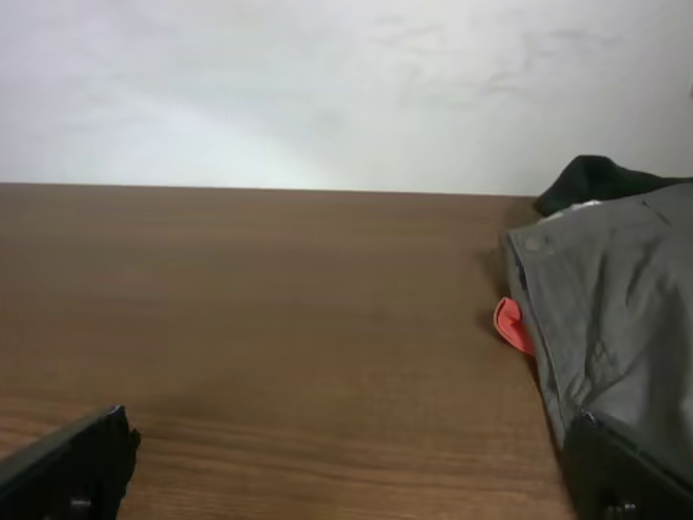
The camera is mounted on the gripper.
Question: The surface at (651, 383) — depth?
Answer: 27.6 centimetres.

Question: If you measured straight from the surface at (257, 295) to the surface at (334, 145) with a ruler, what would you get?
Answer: 25.9 centimetres.

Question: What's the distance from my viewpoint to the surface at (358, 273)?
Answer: 45.5 centimetres.

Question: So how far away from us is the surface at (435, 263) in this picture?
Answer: 46.9 centimetres.

